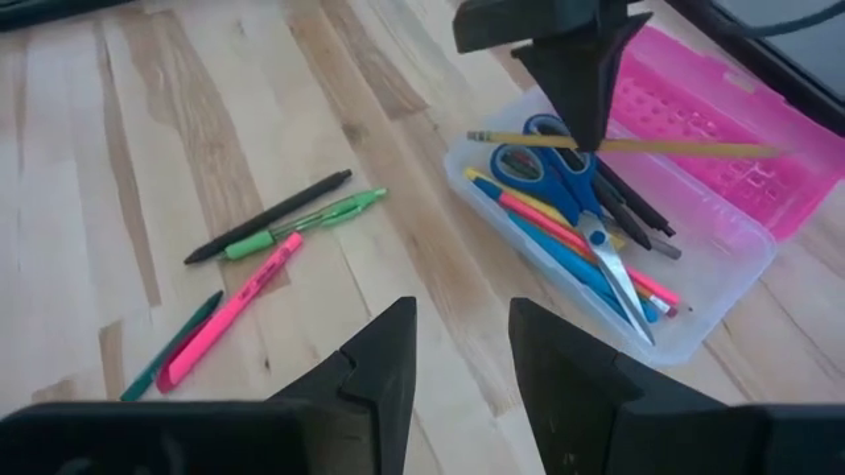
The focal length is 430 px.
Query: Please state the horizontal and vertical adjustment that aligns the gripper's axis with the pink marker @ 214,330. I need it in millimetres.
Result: left by 154 millimetres, then down by 105 millimetres
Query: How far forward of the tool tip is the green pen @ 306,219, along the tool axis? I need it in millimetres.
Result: 227 millimetres
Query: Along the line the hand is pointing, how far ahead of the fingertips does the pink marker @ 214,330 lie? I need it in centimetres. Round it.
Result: 16 centimetres
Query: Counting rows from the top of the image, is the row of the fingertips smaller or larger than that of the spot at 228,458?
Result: smaller
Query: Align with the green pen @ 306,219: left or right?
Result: left
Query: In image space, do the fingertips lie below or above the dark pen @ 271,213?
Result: below
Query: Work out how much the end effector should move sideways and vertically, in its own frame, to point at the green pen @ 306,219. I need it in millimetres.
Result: left by 103 millimetres, then down by 48 millimetres
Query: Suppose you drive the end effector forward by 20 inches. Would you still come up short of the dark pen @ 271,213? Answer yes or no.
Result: no
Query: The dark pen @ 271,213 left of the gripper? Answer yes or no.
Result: yes
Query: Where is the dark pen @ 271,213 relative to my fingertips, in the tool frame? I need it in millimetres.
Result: left by 132 millimetres, then down by 44 millimetres, then forward by 230 millimetres
